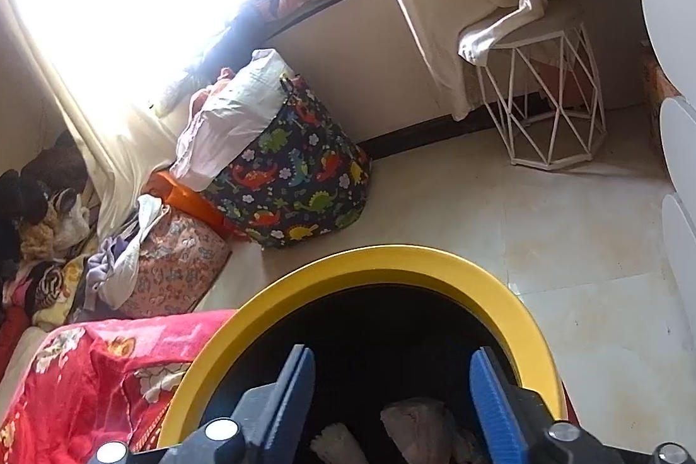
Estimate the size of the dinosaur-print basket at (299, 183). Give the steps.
Physical size ≈ 50.8 cm
Opposite edges: (255, 241), (336, 123)
Size in the image = √((336 − 255)² + (241 − 123)²) = 143 px
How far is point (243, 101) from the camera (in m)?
0.997
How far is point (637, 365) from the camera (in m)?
0.587
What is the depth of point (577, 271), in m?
0.795
